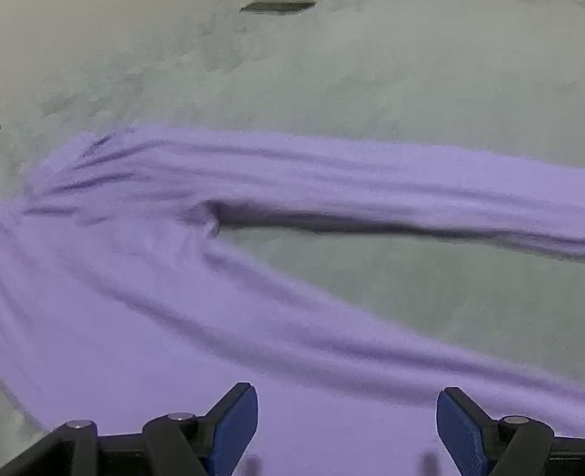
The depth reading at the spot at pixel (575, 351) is 0.19 m.
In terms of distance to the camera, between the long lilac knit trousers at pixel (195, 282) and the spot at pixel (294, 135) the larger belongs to the spot at pixel (294, 135).
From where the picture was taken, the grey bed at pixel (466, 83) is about 0.47 m away.
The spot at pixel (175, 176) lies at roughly 0.38 m from the camera.
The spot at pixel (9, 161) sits 0.49 m from the camera.
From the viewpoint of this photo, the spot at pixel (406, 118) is 0.41 m away.
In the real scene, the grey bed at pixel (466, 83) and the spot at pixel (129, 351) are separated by 0.43 m, point to point.
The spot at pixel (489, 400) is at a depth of 0.18 m.
